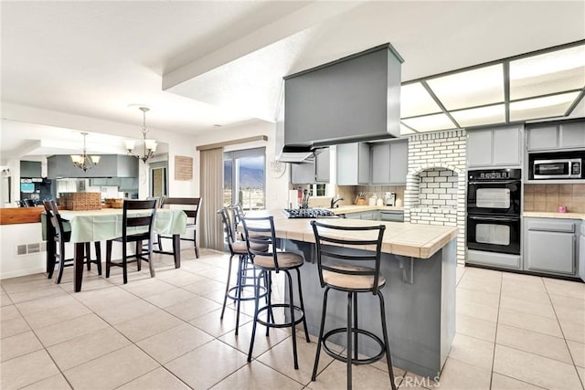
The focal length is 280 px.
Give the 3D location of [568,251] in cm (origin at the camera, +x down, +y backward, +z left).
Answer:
(76, -369, -368)

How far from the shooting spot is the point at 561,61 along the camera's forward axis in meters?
2.17

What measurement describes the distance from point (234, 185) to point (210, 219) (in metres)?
0.86

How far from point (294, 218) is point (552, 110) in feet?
11.5

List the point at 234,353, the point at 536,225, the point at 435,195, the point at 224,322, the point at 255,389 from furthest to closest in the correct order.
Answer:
the point at 435,195, the point at 536,225, the point at 224,322, the point at 234,353, the point at 255,389

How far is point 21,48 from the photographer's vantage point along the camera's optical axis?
7.45 ft

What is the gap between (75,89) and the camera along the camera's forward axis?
3.17 metres

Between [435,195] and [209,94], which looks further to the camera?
[435,195]

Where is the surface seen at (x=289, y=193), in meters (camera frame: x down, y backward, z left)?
(-0.03, -4.39, 0.05)

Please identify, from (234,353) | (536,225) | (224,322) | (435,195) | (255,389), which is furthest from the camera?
(435,195)

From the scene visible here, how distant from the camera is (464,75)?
2.43 meters

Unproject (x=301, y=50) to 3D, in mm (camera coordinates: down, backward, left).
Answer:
(-1050, -2006, -63)

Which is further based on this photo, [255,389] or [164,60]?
[164,60]

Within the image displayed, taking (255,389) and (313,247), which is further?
(313,247)

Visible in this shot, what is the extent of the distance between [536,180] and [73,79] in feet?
19.9

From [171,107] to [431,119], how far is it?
143 inches

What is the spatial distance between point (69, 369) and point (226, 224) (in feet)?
4.73

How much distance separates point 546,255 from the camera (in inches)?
150

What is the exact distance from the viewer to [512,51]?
2.02 metres

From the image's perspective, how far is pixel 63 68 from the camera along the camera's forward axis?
265 centimetres

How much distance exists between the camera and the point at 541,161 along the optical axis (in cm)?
401

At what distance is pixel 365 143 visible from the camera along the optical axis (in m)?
5.44

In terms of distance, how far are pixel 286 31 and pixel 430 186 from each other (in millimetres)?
4389
